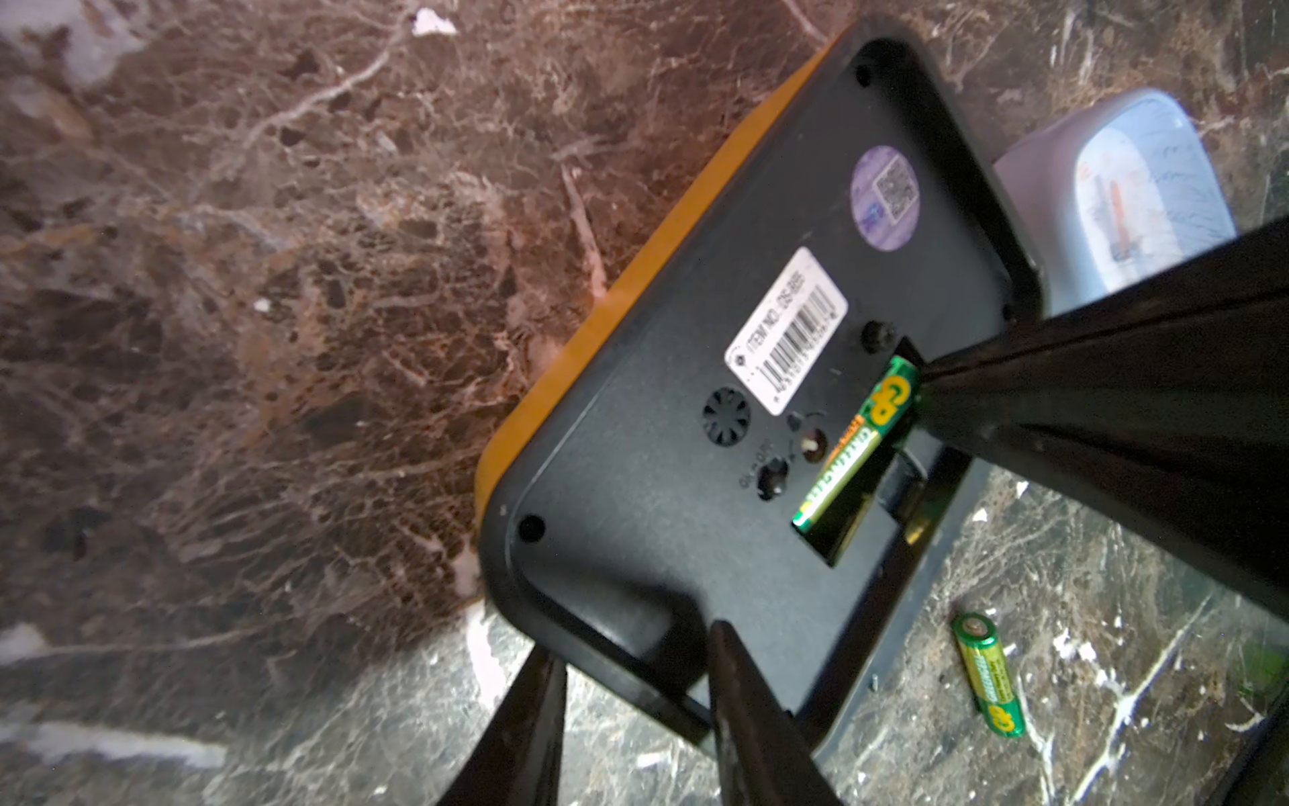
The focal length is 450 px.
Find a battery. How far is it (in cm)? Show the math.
Pixel: (973, 628)
Edges: (969, 613), (1010, 736)
Size in pixels = √((1010 - 969)² + (736 - 613)²) = 130 px
Actual size ≈ 4.9 cm
Depth = focal length · actual size / size in pixels = 450 · 4.9 / 130 = 17.0 cm
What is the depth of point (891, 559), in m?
0.111
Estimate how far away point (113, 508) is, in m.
0.087
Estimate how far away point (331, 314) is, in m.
0.099
